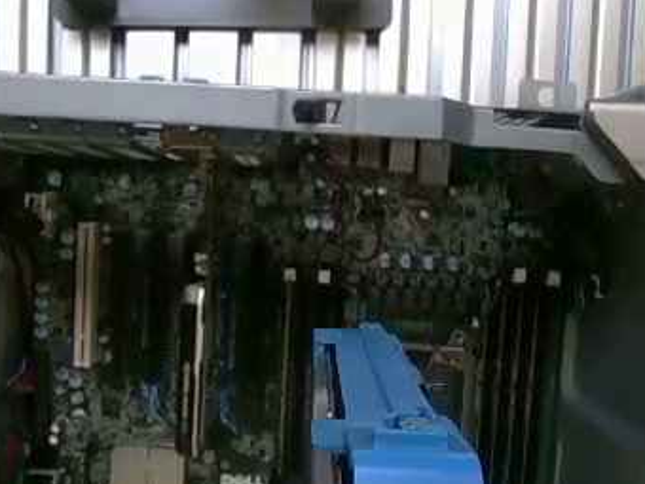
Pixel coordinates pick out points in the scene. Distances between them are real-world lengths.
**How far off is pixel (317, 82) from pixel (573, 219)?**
~18.0 cm

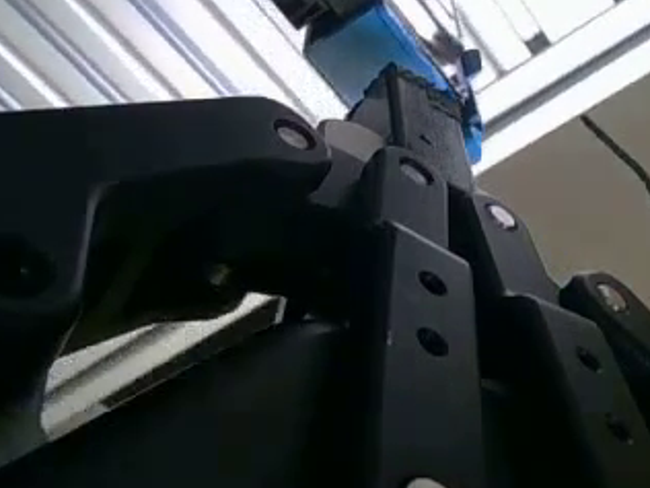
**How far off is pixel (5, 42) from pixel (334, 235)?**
~28.4 cm

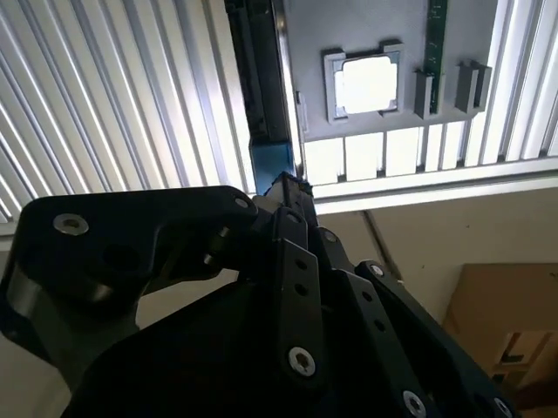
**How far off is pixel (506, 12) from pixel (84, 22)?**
~33.7 cm

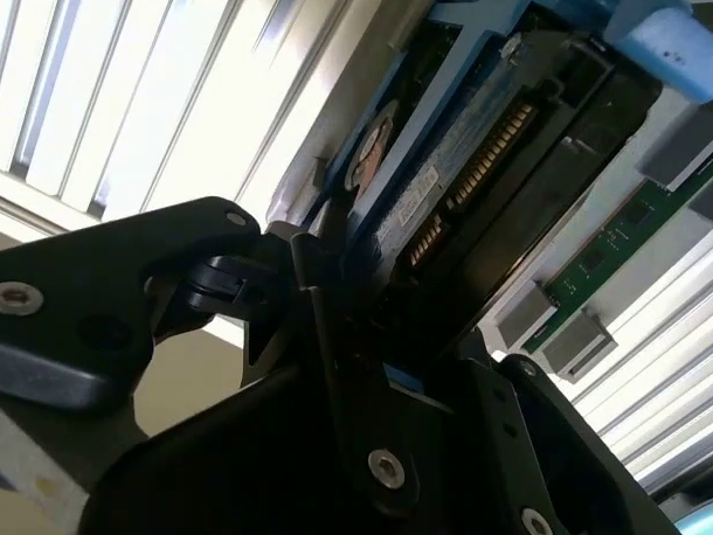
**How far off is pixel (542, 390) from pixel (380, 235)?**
~5.5 cm

